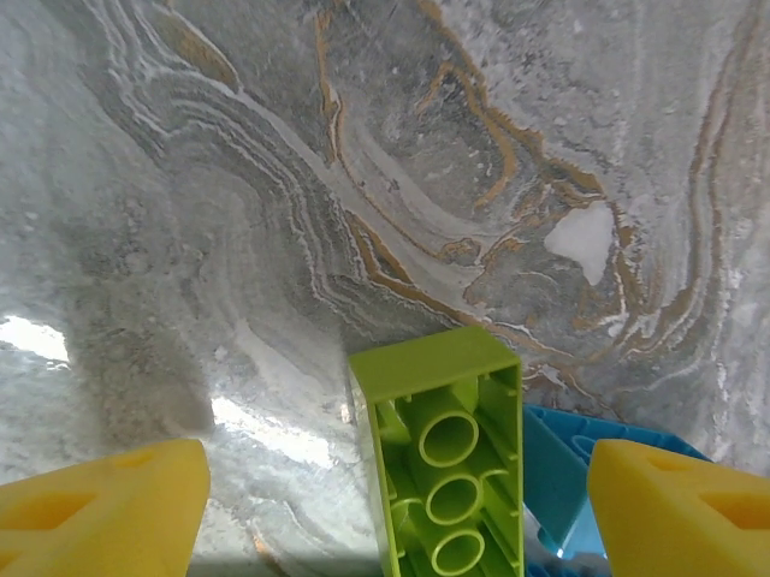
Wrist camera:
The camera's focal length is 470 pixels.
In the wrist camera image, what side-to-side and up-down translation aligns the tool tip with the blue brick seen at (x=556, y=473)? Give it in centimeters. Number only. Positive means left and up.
[-3.7, -1.3]
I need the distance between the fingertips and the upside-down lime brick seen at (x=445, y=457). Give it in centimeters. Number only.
1.1
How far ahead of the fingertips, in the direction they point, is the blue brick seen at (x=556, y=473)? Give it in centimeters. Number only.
1.1
